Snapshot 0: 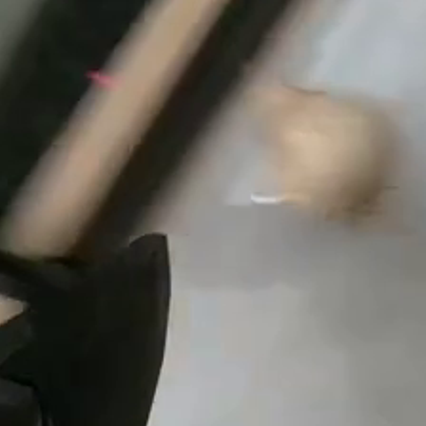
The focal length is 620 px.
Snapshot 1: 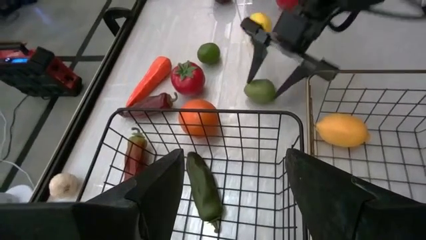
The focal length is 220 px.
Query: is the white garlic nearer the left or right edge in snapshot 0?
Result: right
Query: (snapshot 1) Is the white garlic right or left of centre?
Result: left
